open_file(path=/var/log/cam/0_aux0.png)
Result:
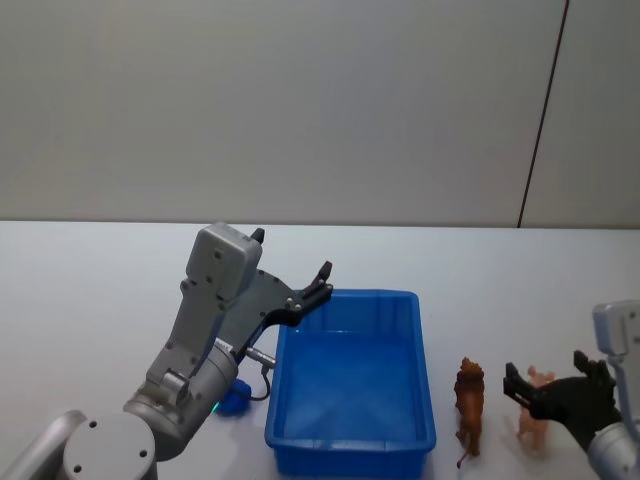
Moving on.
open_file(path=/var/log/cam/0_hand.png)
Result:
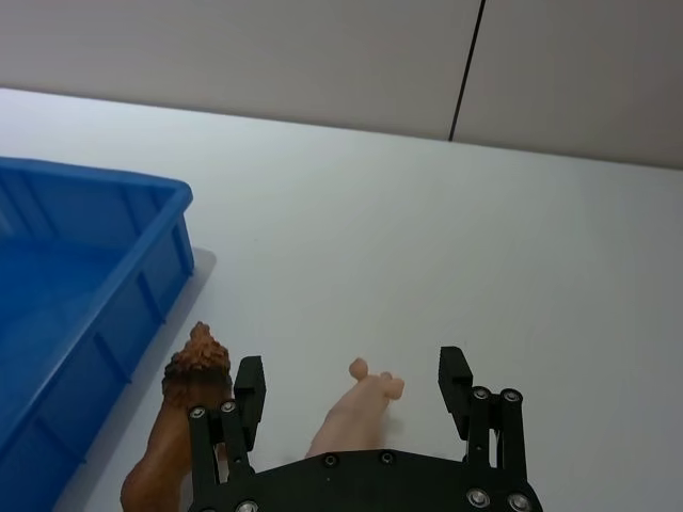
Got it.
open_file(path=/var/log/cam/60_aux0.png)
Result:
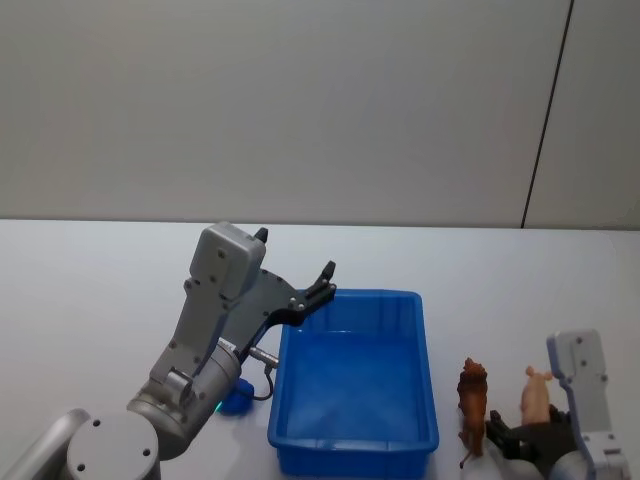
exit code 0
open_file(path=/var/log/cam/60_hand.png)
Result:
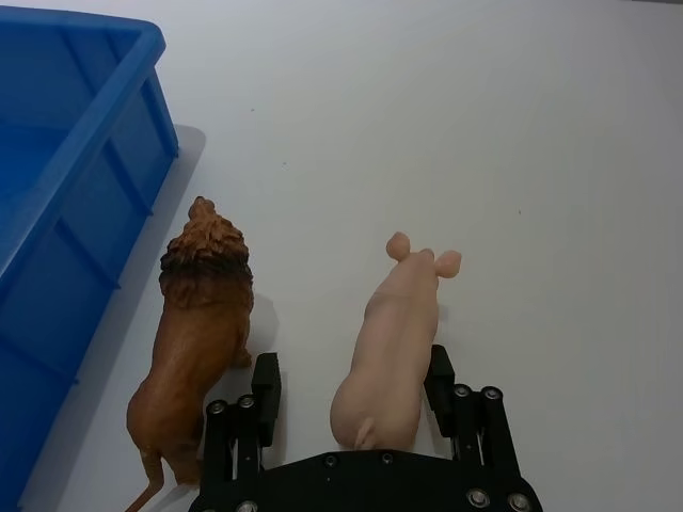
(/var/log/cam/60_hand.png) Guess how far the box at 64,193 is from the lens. 0.157 m
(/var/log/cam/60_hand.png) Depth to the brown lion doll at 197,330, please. 0.143 m
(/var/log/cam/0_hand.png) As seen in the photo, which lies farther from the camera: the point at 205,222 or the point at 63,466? The point at 205,222
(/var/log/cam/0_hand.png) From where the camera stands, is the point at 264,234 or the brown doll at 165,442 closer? The brown doll at 165,442
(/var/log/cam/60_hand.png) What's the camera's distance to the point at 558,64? 0.329 m
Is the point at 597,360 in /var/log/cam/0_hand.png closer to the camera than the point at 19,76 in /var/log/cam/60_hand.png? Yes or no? No
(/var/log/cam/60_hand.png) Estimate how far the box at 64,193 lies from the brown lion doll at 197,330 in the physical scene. 0.075 m
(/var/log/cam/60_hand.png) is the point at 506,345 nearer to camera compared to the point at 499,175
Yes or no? Yes
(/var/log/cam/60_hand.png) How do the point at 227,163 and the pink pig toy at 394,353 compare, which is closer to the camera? The pink pig toy at 394,353
